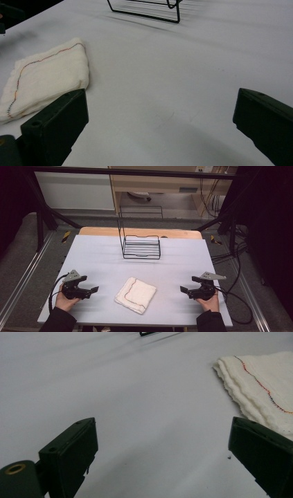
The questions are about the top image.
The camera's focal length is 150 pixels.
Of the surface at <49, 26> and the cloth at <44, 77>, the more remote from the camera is the surface at <49, 26>.
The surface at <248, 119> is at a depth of 3.1 inches.
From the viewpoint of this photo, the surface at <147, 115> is 6.3 inches away.
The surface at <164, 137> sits 5.5 inches from the camera.
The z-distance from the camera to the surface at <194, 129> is 5.5 inches.
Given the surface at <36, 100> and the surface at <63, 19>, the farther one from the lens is the surface at <63, 19>.
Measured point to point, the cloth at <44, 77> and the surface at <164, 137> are 7.8 inches apart.
